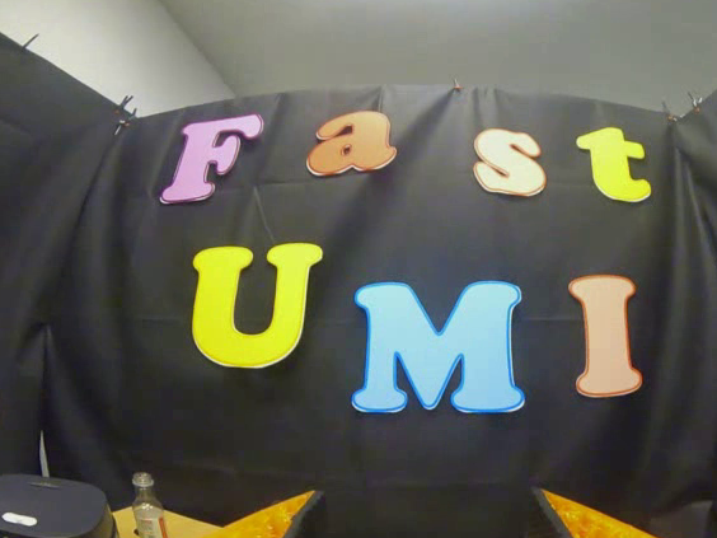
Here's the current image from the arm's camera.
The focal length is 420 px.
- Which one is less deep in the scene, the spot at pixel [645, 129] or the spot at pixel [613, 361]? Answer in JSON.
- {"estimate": "spot at pixel [613, 361]"}
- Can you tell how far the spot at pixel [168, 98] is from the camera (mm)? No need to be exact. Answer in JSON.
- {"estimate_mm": 1757}
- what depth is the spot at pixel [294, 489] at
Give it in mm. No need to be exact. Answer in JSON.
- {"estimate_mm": 762}
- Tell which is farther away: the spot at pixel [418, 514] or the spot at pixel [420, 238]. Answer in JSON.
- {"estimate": "spot at pixel [420, 238]"}
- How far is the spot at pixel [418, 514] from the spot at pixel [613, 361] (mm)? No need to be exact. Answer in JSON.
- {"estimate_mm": 577}
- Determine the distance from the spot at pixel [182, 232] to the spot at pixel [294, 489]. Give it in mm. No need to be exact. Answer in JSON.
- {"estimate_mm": 766}
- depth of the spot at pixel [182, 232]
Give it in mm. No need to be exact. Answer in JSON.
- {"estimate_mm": 1018}
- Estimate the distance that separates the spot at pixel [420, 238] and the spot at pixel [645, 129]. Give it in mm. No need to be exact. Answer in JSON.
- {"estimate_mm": 869}
